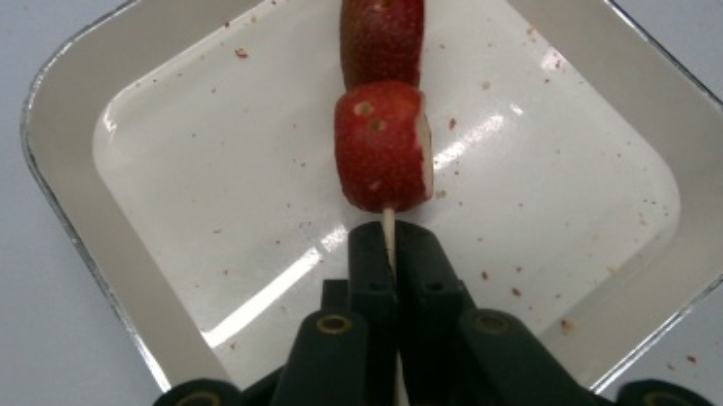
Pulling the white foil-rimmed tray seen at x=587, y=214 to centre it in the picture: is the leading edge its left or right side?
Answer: Left.
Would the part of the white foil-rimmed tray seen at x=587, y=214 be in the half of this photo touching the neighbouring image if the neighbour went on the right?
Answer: Yes.
